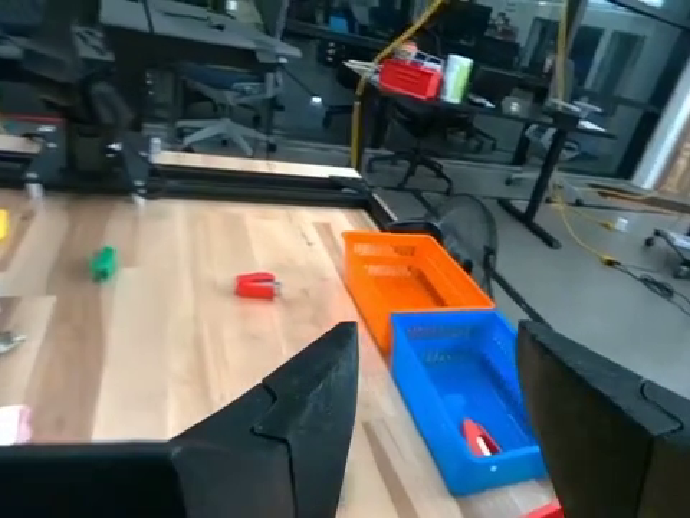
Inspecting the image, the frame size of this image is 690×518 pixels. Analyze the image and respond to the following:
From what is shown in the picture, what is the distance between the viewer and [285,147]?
3.546 meters

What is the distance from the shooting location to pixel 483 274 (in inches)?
75.12

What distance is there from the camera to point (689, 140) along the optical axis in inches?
171.86

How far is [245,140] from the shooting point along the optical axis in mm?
3377

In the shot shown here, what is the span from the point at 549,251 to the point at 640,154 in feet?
9.052

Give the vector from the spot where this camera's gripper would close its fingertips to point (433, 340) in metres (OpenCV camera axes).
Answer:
(0.058, 0.055, 0.312)

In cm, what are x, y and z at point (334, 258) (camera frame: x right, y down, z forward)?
(-1.1, -0.1, 58.5)

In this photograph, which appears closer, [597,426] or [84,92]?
[597,426]

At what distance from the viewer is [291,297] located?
0.494 m

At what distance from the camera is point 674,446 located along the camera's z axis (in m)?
0.051

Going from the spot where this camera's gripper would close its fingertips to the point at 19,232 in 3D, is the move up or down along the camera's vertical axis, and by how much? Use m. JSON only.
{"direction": "up", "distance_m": 0.046}

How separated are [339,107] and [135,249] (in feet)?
11.359

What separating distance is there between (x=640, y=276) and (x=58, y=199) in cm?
325.0

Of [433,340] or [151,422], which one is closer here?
[151,422]

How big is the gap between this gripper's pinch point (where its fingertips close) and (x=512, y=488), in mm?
281

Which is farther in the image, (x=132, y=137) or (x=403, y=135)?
(x=403, y=135)

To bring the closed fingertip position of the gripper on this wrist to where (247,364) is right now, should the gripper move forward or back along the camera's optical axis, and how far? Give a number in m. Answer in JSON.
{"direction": "forward", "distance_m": 0.292}

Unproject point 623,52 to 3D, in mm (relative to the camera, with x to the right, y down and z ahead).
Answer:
(2724, -2029, 4250)

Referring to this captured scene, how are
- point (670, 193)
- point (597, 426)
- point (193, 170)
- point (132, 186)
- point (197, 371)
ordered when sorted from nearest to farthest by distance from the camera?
point (597, 426) → point (197, 371) → point (132, 186) → point (193, 170) → point (670, 193)

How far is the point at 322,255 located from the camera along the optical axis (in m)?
0.583

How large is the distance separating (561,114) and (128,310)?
291.0 cm

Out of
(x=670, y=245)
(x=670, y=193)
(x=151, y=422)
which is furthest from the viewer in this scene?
(x=670, y=193)

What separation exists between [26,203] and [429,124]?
3295 millimetres

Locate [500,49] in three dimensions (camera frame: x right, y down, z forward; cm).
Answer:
(122.0, -163.7, 351.2)

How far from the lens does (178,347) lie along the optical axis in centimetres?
40.5

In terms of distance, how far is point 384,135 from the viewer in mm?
3622

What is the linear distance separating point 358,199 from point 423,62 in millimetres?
1995
